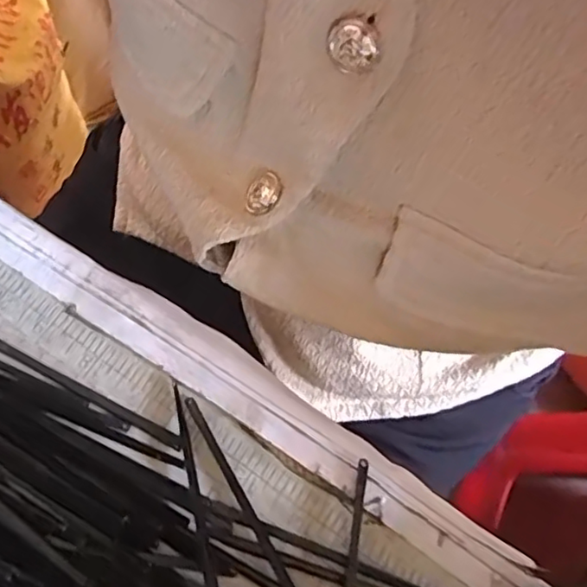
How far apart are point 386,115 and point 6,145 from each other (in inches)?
19.84

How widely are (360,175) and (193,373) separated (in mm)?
101

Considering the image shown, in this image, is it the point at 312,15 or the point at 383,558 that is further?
the point at 383,558

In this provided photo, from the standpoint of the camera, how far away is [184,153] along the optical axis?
254mm

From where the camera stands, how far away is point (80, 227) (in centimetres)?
45.2

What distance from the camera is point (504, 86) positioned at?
18.4 cm

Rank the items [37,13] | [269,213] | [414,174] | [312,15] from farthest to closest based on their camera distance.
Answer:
[37,13], [269,213], [414,174], [312,15]

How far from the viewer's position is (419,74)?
19.3cm

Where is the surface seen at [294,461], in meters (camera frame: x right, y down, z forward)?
(0.000, 0.063, 0.239)

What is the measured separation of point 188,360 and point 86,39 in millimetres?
888

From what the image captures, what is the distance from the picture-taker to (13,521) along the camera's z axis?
0.219m

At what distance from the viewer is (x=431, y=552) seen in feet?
0.780

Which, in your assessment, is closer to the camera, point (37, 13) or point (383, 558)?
point (383, 558)

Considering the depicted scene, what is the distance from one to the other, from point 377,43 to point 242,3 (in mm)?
48

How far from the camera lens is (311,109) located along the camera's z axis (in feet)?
0.667

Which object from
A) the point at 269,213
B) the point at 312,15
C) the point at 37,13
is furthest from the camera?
the point at 37,13

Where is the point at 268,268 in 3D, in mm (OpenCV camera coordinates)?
(-11, -10, 247)

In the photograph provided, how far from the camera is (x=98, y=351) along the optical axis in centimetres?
24.6

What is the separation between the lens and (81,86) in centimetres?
99.8

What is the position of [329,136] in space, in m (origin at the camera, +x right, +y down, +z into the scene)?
(0.012, -0.054, 0.207)

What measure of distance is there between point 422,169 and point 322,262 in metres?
0.057

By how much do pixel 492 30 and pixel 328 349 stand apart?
0.671 feet

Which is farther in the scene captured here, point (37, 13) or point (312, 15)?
point (37, 13)
